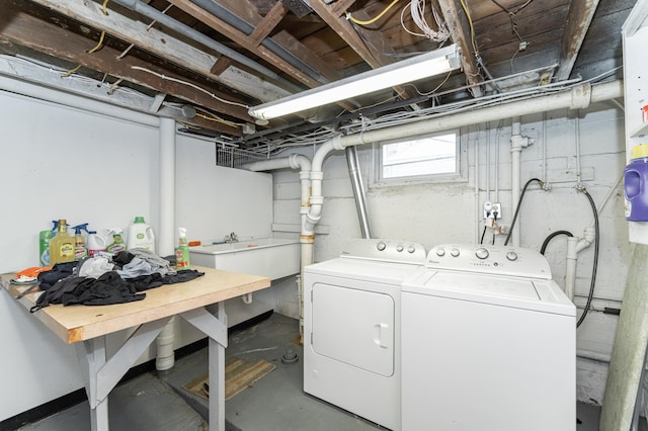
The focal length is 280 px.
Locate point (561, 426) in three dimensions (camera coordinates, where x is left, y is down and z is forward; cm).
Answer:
(-105, 93, 123)

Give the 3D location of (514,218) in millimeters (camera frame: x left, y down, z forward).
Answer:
(-1413, 19, 2064)

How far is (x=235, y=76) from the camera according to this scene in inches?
75.0

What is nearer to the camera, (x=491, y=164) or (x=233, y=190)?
(x=491, y=164)

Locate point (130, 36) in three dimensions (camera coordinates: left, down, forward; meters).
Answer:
(0.99, -0.91, 1.42)

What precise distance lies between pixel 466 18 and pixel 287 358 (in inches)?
107

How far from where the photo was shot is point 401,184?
8.59 feet

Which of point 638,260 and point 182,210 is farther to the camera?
point 182,210

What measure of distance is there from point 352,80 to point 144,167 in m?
1.96

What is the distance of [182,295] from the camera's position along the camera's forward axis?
1288 millimetres

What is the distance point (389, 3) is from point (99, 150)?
2244 millimetres

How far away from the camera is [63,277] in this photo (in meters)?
1.43

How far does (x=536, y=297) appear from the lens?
1.34 metres

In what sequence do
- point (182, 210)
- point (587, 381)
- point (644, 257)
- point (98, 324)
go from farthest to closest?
point (182, 210)
point (587, 381)
point (644, 257)
point (98, 324)

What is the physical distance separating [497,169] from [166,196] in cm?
271

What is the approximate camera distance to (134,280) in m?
1.45

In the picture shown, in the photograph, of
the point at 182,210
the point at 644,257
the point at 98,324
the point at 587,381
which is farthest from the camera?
the point at 182,210

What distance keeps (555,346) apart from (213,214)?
112 inches

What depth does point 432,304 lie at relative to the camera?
1.50m

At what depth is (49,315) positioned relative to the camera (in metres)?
1.05

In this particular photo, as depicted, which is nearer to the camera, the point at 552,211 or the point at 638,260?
the point at 638,260

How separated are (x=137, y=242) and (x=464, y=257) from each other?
2.46m

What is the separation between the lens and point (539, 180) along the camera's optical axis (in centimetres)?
203
